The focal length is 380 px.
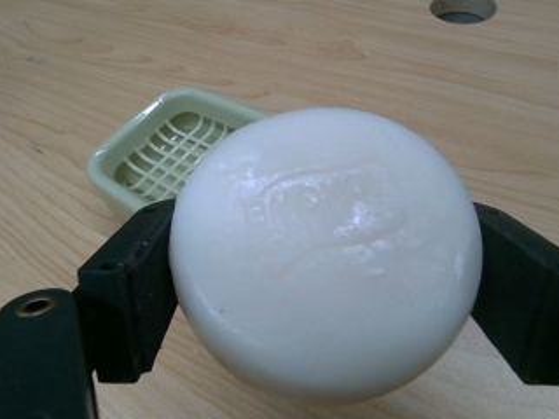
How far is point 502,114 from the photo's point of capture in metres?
0.23

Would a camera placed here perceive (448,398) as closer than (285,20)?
Yes

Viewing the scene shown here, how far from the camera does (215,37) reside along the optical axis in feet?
1.07

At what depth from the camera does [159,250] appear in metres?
0.08

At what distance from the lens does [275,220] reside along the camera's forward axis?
2.96 inches

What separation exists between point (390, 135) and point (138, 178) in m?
0.17

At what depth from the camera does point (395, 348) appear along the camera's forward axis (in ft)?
0.22

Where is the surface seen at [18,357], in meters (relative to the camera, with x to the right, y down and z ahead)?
(-0.037, 0.021, 0.054)

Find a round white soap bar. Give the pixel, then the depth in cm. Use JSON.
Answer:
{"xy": [325, 250], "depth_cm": 7.2}

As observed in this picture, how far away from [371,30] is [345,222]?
27.4 cm

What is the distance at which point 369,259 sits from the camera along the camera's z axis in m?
0.07

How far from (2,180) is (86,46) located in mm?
158

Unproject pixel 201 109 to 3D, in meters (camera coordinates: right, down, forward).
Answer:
(-0.047, -0.061, 0.233)

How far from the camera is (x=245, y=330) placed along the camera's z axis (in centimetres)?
6.9

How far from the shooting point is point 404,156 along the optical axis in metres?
0.08

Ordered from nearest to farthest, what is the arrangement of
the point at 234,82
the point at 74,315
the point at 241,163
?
the point at 74,315
the point at 241,163
the point at 234,82

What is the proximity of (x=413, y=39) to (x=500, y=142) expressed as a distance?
116 mm
